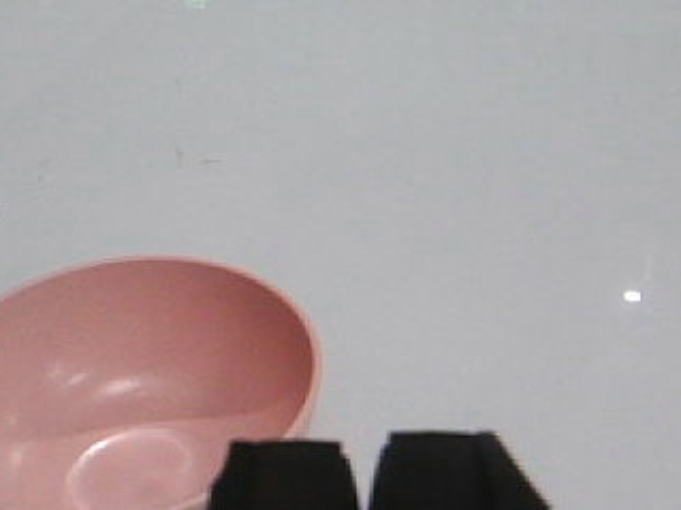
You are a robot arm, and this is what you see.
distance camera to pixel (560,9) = 768 millimetres
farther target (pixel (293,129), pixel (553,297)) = Pixel (293,129)
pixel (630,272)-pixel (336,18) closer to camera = Pixel (630,272)
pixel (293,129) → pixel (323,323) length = 187 millimetres
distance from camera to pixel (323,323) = 472 millimetres
